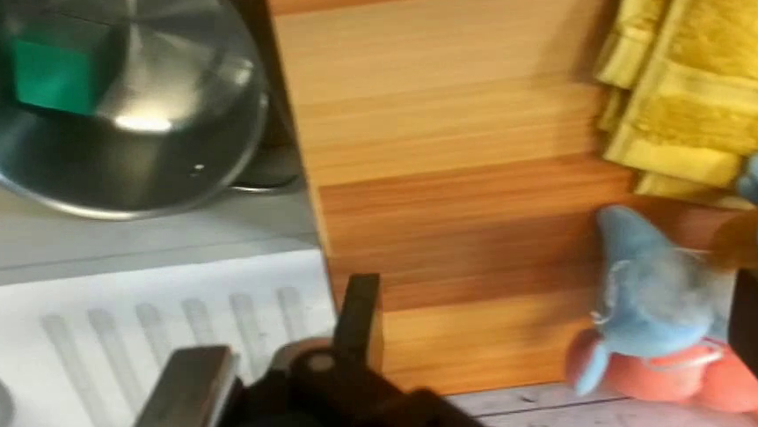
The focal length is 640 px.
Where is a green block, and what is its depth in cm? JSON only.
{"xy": [54, 73], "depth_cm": 26.9}
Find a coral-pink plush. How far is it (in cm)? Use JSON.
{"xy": [673, 378], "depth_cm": 23.9}
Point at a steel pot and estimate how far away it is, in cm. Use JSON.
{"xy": [190, 21], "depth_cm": 25.9}
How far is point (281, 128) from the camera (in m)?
0.275
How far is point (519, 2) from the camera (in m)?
0.198
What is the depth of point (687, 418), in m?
0.261
